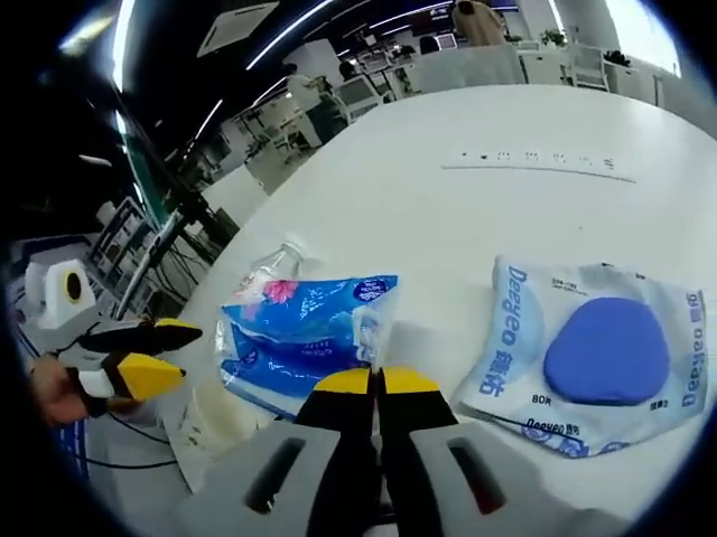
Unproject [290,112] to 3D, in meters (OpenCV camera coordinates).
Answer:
(-1.619, -2.983, 3.914)

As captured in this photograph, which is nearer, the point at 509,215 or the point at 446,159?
the point at 509,215

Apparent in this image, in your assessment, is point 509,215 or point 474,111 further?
point 474,111

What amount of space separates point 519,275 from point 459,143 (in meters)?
0.294

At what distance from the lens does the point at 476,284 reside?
0.585 ft

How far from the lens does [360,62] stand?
7.959 ft

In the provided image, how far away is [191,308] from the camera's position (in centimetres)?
38.6

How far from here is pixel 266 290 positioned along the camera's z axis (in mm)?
171

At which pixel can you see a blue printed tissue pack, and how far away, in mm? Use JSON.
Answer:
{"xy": [300, 331], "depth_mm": 133}

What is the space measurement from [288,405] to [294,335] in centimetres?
4.6

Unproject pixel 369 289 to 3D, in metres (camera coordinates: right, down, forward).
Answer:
(-0.001, 0.018, 0.145)

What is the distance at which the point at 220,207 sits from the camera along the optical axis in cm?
161.0

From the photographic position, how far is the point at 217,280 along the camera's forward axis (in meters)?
0.400

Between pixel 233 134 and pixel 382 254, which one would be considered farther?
pixel 233 134

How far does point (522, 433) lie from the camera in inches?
3.46

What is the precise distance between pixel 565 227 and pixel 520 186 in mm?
81

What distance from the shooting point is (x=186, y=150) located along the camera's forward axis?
373.1 cm

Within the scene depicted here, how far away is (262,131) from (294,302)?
5.480 meters
